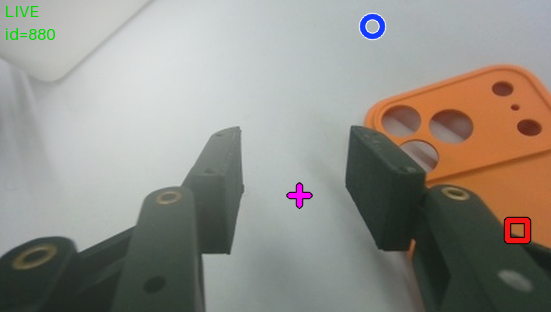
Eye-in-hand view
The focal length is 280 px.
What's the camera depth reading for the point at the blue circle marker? 169mm
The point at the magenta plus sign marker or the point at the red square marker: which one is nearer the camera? the point at the red square marker
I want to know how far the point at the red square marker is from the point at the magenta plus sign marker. 86mm
